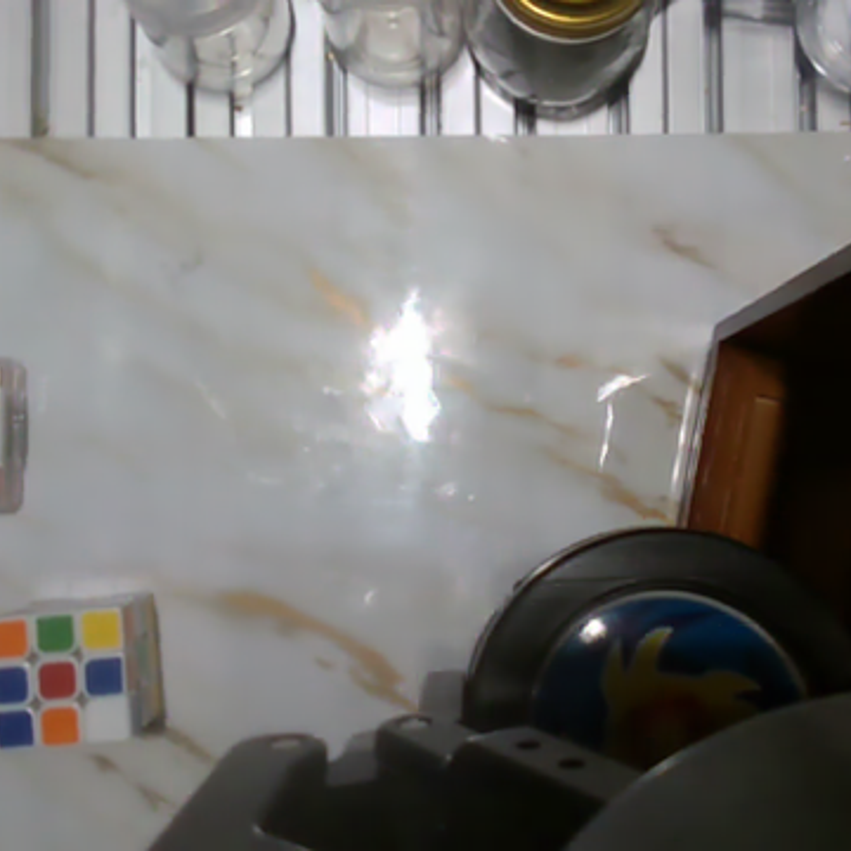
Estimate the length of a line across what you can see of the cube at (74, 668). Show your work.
True size ≈ 5.8 cm
Opposite edges: (69, 601), (81, 743)
Apparent size = √((81 − 69)² + (743 − 601)²) = 143 px
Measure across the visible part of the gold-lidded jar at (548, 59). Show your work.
True size ≈ 7.4 cm
Opposite edges: (476, 59), (639, 59)
Apparent size = 639 − 476 = 163 px
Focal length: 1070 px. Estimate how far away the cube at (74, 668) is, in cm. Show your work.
Depth = focal length × true size / apparent size = 1070 × 5.8 / 143 = 43.4 cm
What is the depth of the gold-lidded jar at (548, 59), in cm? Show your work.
Depth = focal length × true size / apparent size = 1070 × 7.4 / 163 = 48.6 cm
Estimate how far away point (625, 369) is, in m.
0.51
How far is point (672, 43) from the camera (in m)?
0.52
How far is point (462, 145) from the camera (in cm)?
51.0
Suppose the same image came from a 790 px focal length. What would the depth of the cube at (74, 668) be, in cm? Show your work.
Depth = focal length × true size / apparent size = 790 × 5.8 / 143 = 32.0 cm
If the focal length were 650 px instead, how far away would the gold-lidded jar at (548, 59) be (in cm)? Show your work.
Depth = focal length × true size / apparent size = 650 × 7.4 / 163 = 29.5 cm
